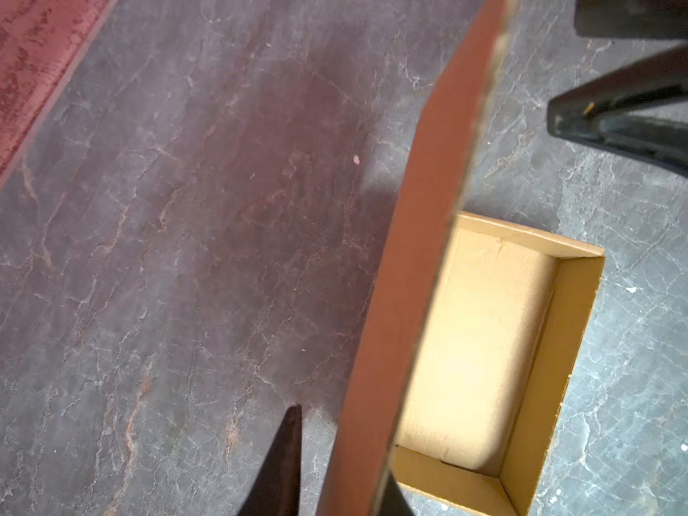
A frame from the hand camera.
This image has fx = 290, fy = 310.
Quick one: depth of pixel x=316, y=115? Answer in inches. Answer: Around 10.4 in.
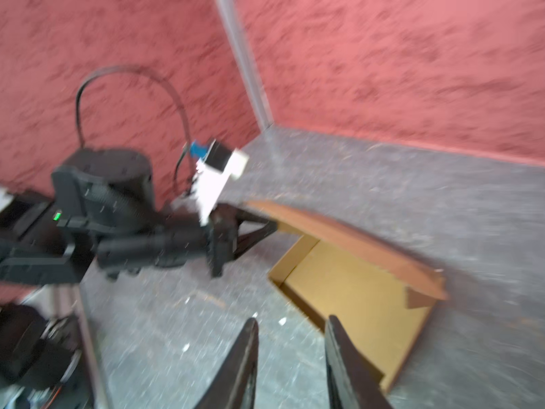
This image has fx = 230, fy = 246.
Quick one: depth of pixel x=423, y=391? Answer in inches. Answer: Around 9.7 in.
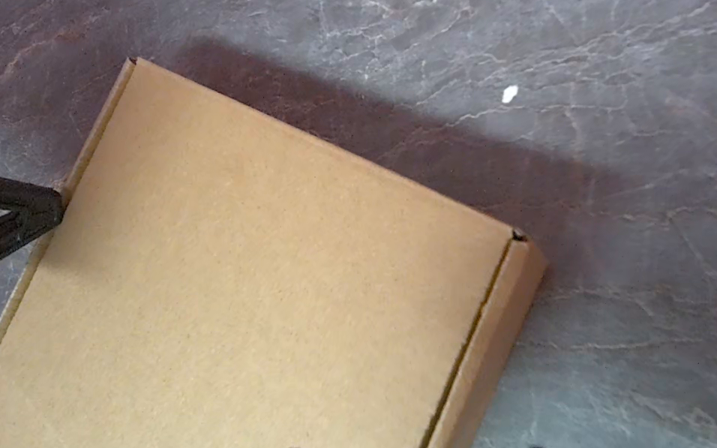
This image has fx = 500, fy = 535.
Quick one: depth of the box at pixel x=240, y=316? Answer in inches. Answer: Around 7.3 in.
